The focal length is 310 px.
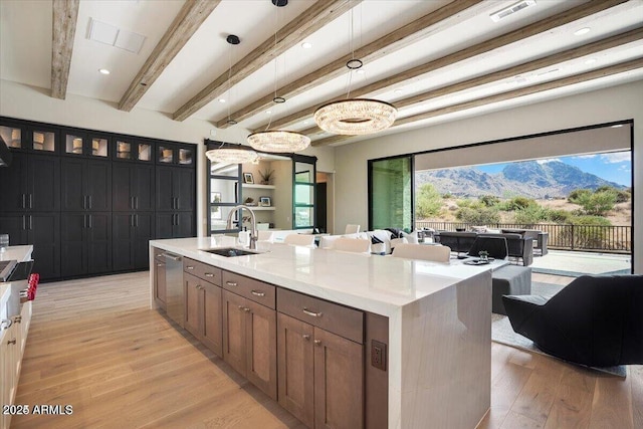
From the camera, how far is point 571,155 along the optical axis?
7.98m

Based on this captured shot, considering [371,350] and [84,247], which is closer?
[371,350]

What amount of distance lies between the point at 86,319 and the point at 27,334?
0.54 metres

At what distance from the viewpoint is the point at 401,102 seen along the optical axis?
5523 mm

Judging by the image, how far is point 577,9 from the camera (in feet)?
9.93

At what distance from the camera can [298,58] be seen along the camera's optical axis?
411cm

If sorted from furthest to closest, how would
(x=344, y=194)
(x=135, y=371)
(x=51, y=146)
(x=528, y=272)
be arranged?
(x=344, y=194), (x=51, y=146), (x=528, y=272), (x=135, y=371)

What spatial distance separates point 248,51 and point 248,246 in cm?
264

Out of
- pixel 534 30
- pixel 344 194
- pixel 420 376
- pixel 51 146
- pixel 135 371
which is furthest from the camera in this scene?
pixel 344 194

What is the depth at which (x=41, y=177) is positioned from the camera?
5.05 m

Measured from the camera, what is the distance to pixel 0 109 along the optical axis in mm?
4734

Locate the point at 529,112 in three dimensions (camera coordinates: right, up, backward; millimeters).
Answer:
(3916, 1925, -5777)

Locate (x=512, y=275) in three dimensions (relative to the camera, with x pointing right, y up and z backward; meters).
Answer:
(2.23, -0.71, -3.59)

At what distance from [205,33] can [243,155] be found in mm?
1509

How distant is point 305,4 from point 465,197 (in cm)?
1289

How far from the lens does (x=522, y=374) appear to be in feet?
7.43

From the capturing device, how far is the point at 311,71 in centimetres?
450

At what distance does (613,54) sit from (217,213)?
23.7 feet

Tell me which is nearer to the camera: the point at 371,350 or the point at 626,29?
the point at 371,350

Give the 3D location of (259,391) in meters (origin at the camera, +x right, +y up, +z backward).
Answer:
(-0.41, -1.17, -2.04)

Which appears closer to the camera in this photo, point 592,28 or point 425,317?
point 425,317

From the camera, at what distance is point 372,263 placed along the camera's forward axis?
6.59 feet

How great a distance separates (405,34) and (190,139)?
5.09 m
